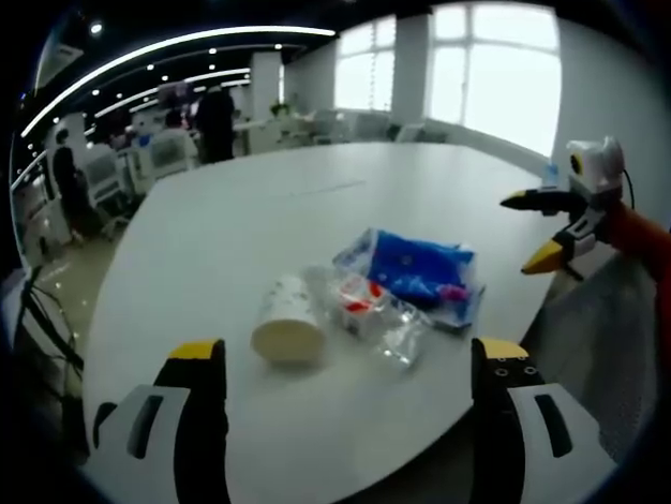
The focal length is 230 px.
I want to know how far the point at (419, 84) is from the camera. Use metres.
around 2.270 m
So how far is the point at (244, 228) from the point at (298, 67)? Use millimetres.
around 6551 mm
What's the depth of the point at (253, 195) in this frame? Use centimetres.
around 58.0 cm
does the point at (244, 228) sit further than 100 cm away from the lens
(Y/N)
N
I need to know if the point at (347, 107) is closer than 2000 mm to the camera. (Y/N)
N
